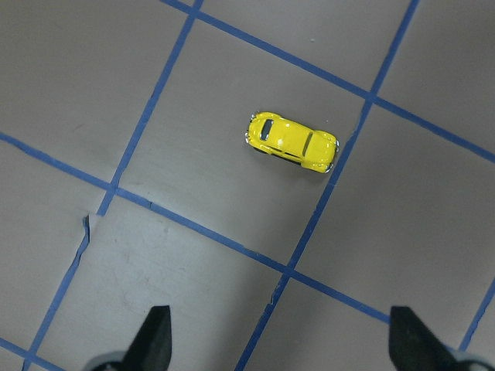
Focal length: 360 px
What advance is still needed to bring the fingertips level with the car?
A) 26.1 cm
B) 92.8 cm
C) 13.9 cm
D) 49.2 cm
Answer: A
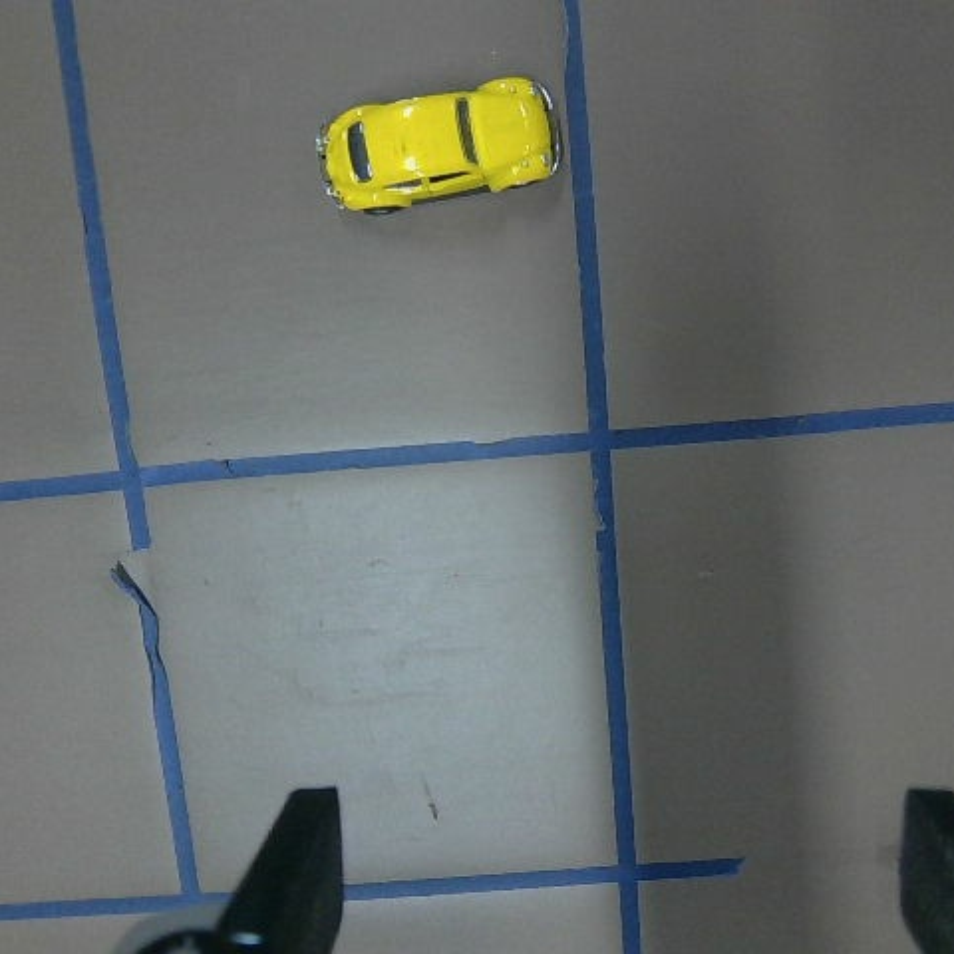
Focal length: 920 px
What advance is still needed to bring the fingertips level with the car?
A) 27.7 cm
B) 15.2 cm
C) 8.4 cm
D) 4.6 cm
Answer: A
